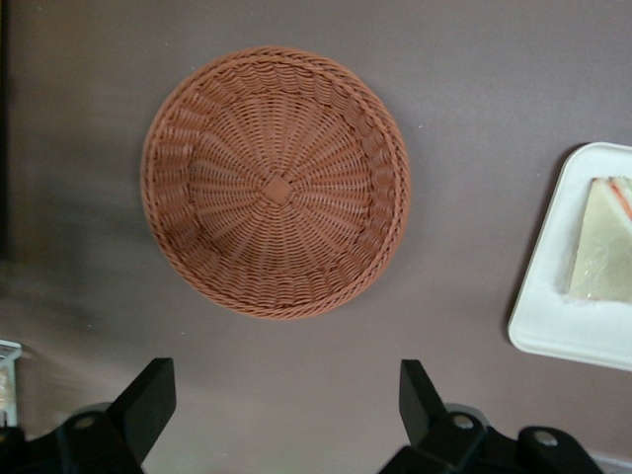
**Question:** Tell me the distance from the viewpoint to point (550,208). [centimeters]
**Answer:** 44.3 cm

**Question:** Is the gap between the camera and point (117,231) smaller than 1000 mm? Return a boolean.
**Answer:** true

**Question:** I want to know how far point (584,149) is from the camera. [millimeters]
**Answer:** 428 mm

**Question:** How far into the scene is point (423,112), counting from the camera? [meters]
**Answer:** 0.432 m

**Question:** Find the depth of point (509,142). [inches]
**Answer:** 17.1 in

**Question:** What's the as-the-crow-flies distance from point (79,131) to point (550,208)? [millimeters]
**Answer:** 570 mm

